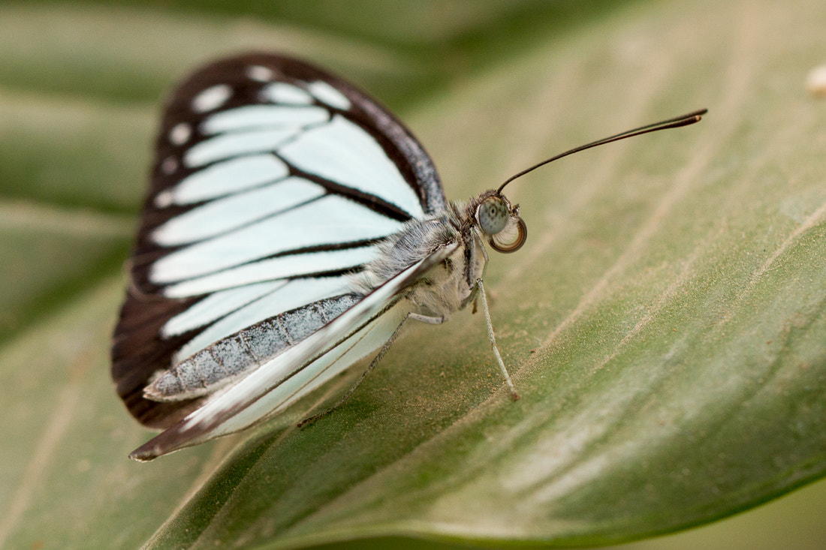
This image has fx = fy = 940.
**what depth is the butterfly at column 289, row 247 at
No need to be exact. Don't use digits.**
Five centimetres

